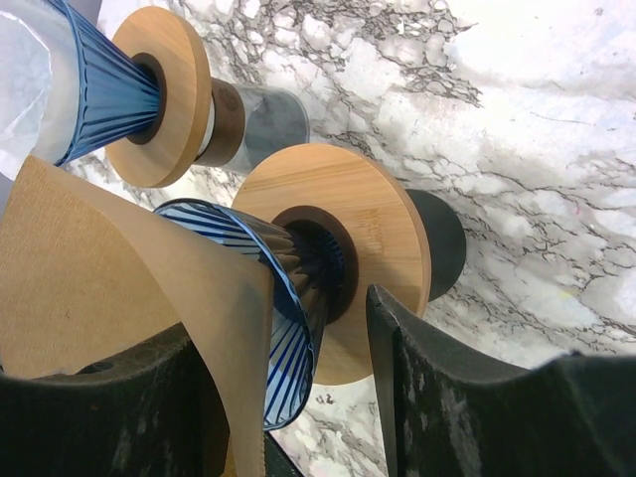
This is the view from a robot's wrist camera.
Which way should the end effector shift to line up with the brown paper coffee filter, left or right? Format: JSON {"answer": "left"}
Relative to where the hand is now, is the round wooden collar at (330, 178) left or right? Format: JSON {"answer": "right"}
How far does the hand have to reach forward to get level with the round wooden collar at (330, 178) in centimetres? Format: JSON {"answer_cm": 5.9}
